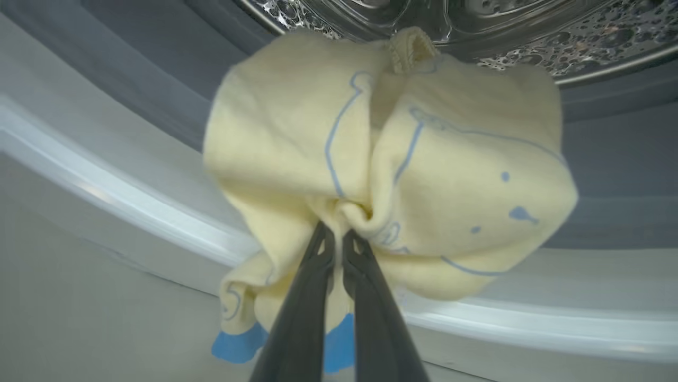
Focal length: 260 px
Point (105, 26) and point (84, 278): which of them is farther from the lens?
It's point (84, 278).
What's nearer the camera in this picture, point (159, 45) or point (133, 357)?
I'd say point (159, 45).
How far does the camera sit from point (123, 291)?
Its depth is about 354 mm.
Any idea how far point (84, 278) is from point (159, 45)?
Close to 429 mm.
More than 200 mm between the camera and point (172, 303)? (yes/no)
yes
How far does the camera sit from point (126, 310)?
I'd estimate 344 mm.
